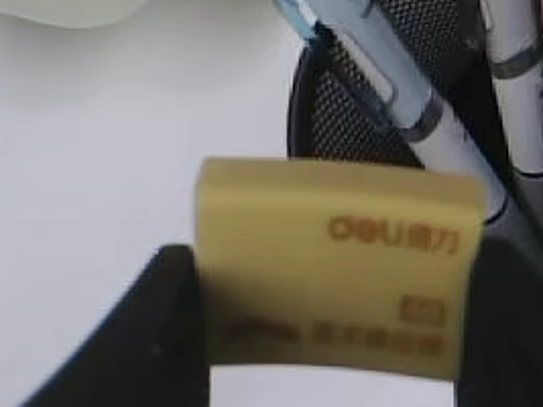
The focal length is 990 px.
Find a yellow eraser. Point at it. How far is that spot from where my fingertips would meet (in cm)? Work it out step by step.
Where the fingertips would meet: at (338, 320), depth ≈ 12.1 cm
Yellow eraser: at (332, 261), depth ≈ 10.6 cm
Ahead = object depth − fingertip depth = 10.6 − 12.1 = -1.5 cm
Right of the fingertips ≈ 0.0 cm
Down from the fingertips ≈ -0.9 cm
Straight-line distance = √(ahead² + right² + down²) = √((-1.5)² + 0.0² + (-0.9)²) = 1.7 cm
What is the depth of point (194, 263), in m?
0.110
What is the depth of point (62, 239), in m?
0.306
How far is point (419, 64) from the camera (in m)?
0.200
